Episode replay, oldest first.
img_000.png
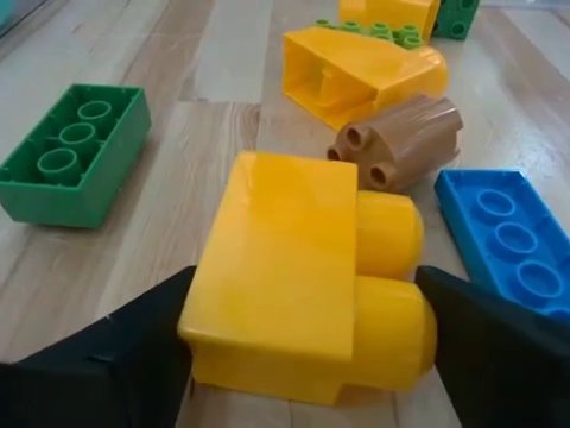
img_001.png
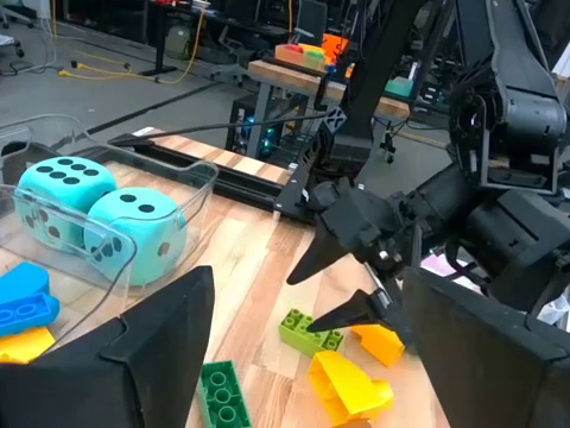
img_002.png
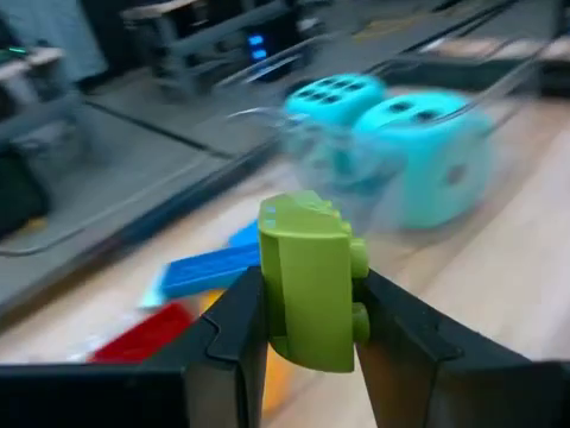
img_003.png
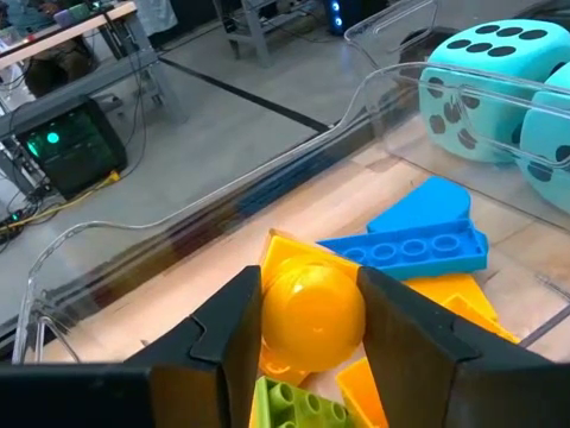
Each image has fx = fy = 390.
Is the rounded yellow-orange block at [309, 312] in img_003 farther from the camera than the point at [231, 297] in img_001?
no
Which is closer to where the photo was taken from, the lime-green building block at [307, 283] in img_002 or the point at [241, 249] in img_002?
the lime-green building block at [307, 283] in img_002
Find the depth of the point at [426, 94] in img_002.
approx. 12.1 inches
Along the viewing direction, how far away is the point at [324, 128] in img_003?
approx. 90.1 inches
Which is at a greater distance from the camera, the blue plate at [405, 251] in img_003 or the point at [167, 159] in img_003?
the point at [167, 159] in img_003
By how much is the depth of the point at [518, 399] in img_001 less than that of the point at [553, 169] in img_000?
4.3 inches
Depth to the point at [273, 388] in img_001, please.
approx. 13.9 inches
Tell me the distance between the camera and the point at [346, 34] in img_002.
approx. 167.4 inches
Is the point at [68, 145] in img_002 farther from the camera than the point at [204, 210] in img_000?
yes
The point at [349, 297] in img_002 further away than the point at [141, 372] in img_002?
yes
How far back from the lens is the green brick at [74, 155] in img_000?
approx. 5.3 inches
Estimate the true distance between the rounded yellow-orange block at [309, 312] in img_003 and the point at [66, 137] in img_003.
approx. 115.6 inches
